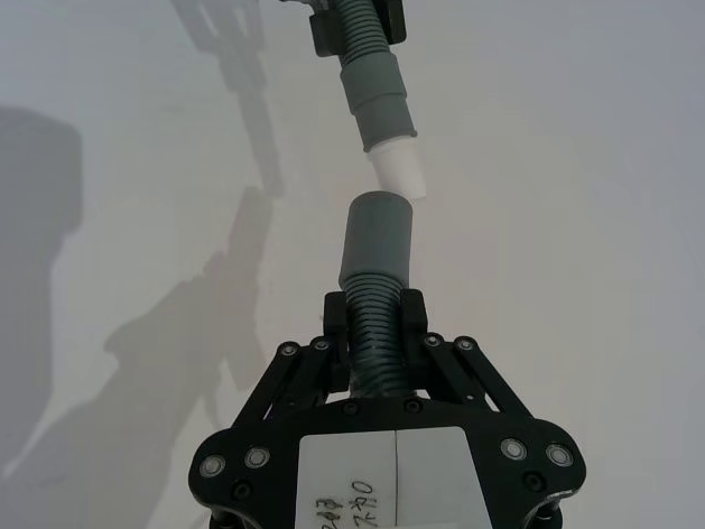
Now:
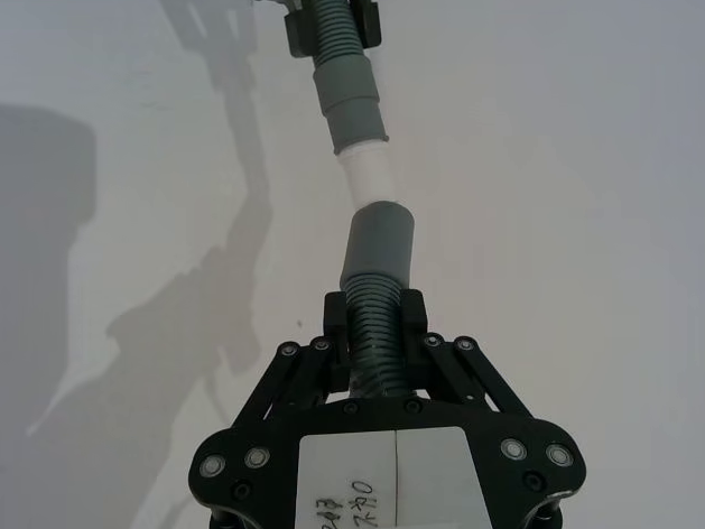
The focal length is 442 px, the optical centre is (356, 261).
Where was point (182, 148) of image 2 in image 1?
[202, 151]
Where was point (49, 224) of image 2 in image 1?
[82, 233]
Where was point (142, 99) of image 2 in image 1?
[162, 102]
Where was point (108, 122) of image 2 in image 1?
[130, 128]
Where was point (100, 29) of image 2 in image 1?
[117, 33]
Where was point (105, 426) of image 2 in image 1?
[147, 433]
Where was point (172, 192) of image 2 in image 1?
[195, 195]
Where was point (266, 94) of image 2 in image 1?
[277, 93]
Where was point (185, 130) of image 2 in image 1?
[204, 132]
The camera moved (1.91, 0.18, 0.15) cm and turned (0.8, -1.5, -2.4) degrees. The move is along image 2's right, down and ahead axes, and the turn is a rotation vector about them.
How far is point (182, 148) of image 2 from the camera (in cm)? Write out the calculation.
In image 1: (202, 151)
Lens distortion: small
Corrected for the turn = (202, 151) rotated by (-0.8, 1.5, 2.4) degrees = (220, 152)
Disparity in x = 220 - 182 = 38 px
Pixels from centre = 220 - 356 = -136 px
Depth = (focal length * move right - pixels from centre * move ahead) / disparity = (442 * 1.91 - (-136) * 0.15) / 38 = (844.22 - (-20.4)) / 38 = 864.62 / 38 = 22.8 cm
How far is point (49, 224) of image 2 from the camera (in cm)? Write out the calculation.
In image 1: (82, 233)
Lens distortion: small
Corrected for the turn = (82, 233) rotated by (-0.8, 1.5, 2.4) degrees = (99, 229)
Disparity in x = 99 - 49 = 50 px
Pixels from centre = 99 - 356 = -257 px
Depth = (focal length * move right - pixels from centre * move ahead) / disparity = (442 * 1.91 - (-257) * 0.15) / 50 = (844.22 - (-38.55)) / 50 = 882.77 / 50 = 17.7 cm
